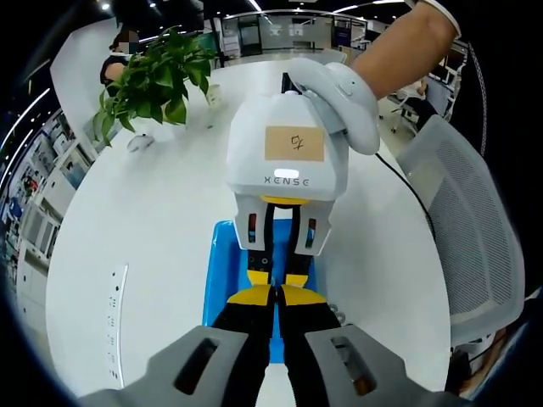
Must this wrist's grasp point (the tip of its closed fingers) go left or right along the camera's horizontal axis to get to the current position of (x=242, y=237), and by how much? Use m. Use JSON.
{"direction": "left", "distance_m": 0.033}

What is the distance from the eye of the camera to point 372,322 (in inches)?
6.92

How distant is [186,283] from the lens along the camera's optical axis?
226 millimetres

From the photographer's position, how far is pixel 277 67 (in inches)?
37.98

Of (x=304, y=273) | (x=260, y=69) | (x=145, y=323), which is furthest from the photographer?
(x=260, y=69)

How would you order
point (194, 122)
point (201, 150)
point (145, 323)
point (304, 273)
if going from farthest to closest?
point (194, 122), point (201, 150), point (145, 323), point (304, 273)

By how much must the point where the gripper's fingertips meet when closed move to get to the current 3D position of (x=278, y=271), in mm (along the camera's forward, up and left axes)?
(115, -33, -1)

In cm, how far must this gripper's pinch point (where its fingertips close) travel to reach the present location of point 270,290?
0.9

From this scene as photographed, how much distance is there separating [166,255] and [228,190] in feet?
0.541

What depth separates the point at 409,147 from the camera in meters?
0.315

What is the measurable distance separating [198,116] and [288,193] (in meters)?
0.623

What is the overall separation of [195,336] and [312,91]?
0.122 metres

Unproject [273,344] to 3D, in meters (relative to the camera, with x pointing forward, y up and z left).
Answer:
(0.169, -0.172, 0.002)

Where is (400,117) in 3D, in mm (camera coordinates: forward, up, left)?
(1663, 1098, -1577)

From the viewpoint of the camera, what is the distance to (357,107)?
7.1 centimetres

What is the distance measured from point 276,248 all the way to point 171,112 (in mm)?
403

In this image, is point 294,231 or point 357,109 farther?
point 294,231

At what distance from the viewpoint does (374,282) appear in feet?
0.687

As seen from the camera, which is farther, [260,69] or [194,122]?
[260,69]

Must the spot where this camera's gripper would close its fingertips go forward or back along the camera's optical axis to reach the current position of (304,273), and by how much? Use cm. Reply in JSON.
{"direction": "forward", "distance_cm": 4.4}

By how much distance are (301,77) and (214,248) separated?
194mm

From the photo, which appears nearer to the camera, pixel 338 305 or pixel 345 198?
pixel 338 305

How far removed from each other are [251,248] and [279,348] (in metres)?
0.133

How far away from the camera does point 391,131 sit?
1.680 meters

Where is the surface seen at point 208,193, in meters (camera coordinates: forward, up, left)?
(0.326, 0.020, 0.128)

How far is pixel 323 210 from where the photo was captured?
0.485 ft

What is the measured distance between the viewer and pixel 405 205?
0.278m
